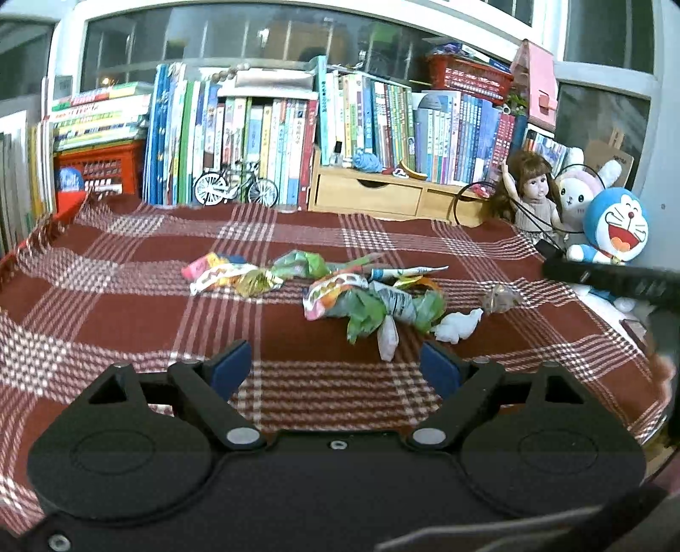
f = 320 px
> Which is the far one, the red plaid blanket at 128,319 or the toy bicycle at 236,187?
The toy bicycle
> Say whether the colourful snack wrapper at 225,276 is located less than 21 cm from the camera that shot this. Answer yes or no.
No
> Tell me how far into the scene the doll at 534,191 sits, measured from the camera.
60.6 cm
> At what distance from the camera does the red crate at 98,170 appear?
49.3 cm
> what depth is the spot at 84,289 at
29.5 cm
